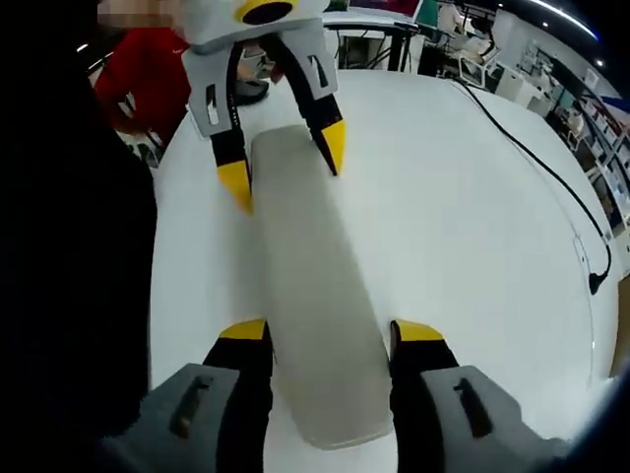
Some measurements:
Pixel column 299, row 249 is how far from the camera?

Depth: 11.8 centimetres.

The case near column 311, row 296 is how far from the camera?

Depth: 10.5 centimetres.

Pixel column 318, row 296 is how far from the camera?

Depth: 10.5 centimetres.

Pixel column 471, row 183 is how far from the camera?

Depth: 17.7 centimetres.

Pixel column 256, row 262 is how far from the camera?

Depth: 14.1 centimetres.

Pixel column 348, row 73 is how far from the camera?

Depth: 31.3 centimetres.

